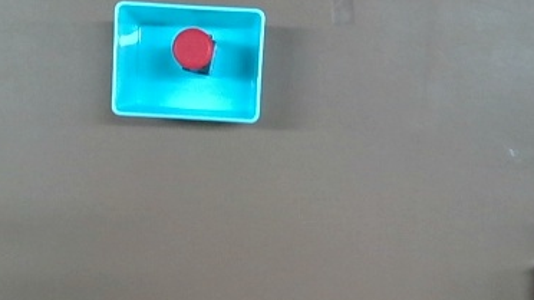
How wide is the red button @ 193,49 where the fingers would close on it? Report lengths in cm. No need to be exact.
A grasp on the red button @ 193,49 requires a jaw opening of about 4 centimeters.
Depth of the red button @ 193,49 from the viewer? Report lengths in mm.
Seen from the camera, the red button @ 193,49 lies at a depth of 521 millimeters.
